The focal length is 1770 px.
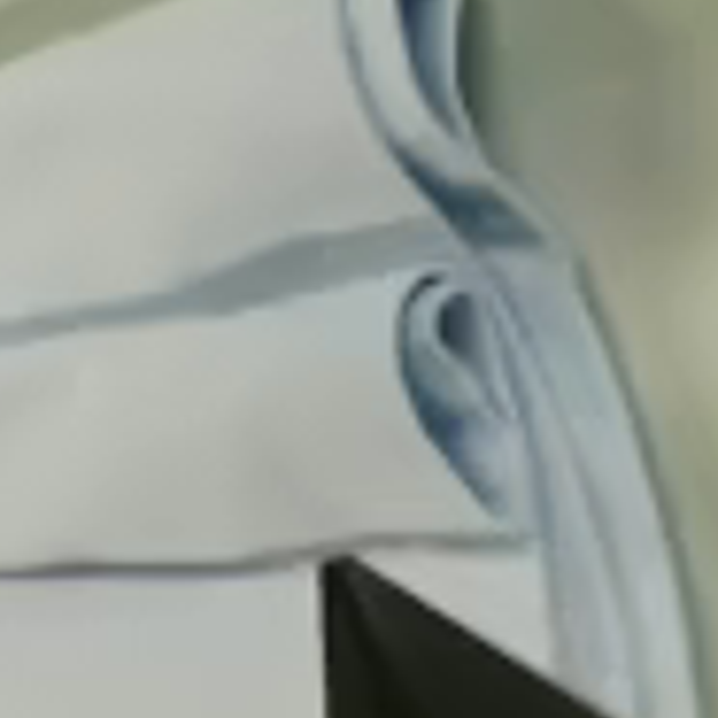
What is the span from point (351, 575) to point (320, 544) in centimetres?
6.1

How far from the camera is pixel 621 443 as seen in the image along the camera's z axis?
0.221 metres

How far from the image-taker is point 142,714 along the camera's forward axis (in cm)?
28.5

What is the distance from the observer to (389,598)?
0.604ft

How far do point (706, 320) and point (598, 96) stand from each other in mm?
29

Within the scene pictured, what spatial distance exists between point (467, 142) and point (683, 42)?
29 mm

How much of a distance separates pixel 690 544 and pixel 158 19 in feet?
0.321

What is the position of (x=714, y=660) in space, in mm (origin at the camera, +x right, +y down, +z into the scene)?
(42, 36, 225)

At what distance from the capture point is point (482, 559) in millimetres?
238

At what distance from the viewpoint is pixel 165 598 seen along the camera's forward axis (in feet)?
0.900

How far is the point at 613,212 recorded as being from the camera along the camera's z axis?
0.701ft

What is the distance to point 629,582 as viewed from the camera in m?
0.227

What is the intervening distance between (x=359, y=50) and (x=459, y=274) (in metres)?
0.031

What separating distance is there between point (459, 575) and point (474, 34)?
0.236 feet

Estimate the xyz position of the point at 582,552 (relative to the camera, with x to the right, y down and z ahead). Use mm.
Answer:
(27, 24, 228)

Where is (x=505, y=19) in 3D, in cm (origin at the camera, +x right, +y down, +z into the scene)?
(1.7, -4.0, 21.3)

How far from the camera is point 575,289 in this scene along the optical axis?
219 mm

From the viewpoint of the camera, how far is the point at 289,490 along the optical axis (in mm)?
253
